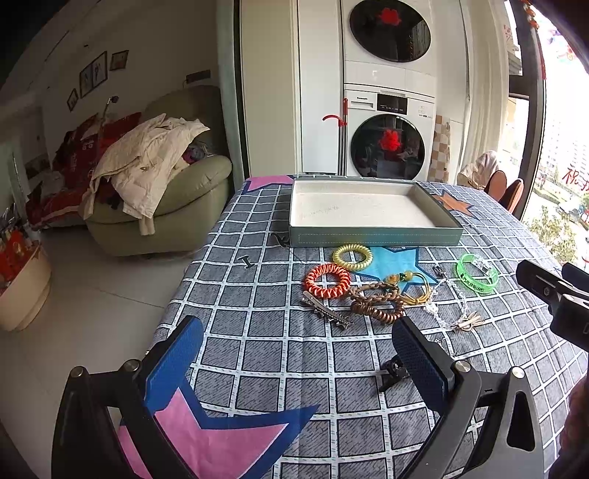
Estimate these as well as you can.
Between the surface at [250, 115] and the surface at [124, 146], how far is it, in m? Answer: Around 0.673 m
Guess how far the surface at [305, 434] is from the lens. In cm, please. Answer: Around 13.7 cm
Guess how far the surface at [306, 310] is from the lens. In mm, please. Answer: Around 243 mm
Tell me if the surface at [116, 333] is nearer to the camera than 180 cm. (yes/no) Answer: Yes
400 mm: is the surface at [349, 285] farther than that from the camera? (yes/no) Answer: No
